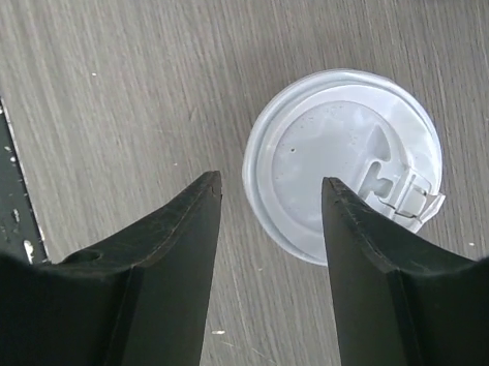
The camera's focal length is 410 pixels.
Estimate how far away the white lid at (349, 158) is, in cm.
18.0
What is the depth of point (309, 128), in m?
0.17
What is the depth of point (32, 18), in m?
0.24
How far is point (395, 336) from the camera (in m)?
0.06
